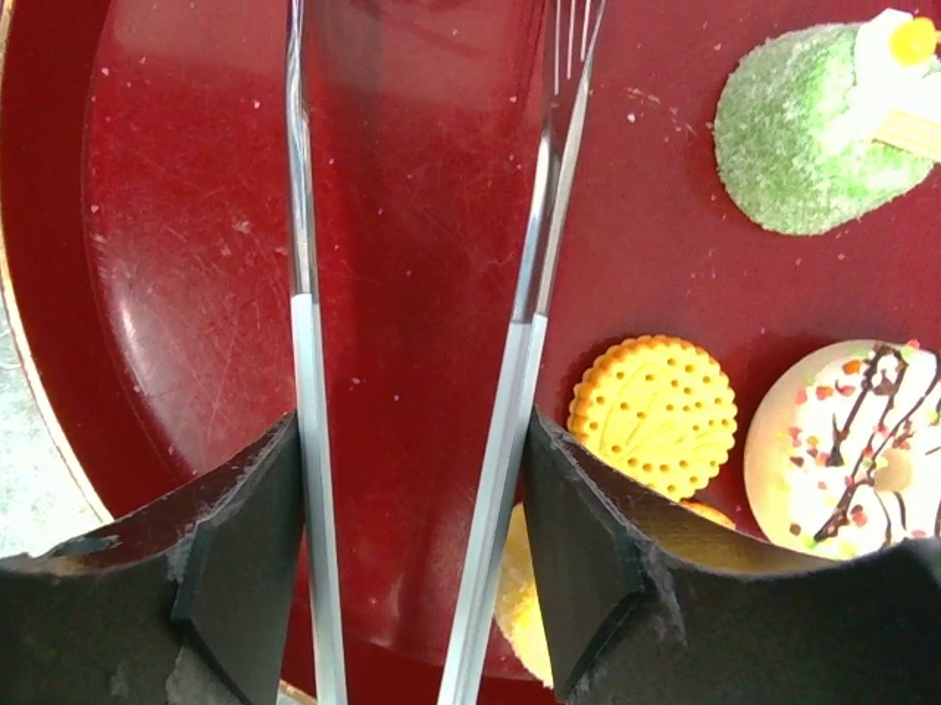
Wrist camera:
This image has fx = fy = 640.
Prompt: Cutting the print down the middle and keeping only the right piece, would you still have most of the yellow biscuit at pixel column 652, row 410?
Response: yes

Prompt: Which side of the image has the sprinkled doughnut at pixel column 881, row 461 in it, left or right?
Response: right

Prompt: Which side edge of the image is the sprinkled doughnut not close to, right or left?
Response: left

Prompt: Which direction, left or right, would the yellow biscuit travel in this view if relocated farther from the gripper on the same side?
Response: right

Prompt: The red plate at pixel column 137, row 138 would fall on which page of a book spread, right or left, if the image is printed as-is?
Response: left

